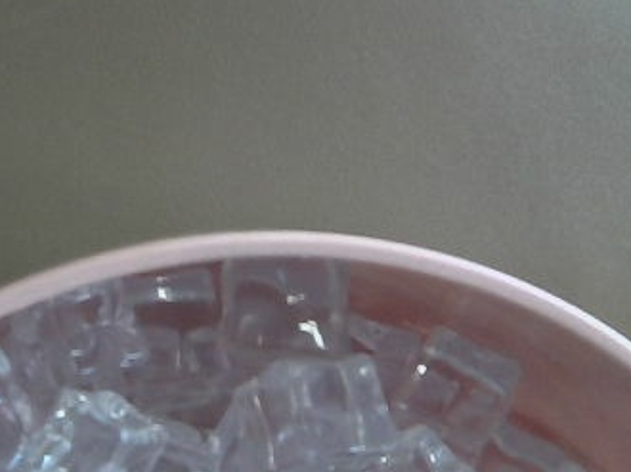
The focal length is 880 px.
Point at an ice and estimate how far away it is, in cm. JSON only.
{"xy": [459, 385], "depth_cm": 18.9}
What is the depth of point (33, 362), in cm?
17.3
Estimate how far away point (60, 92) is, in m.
0.222
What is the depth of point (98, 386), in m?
0.175
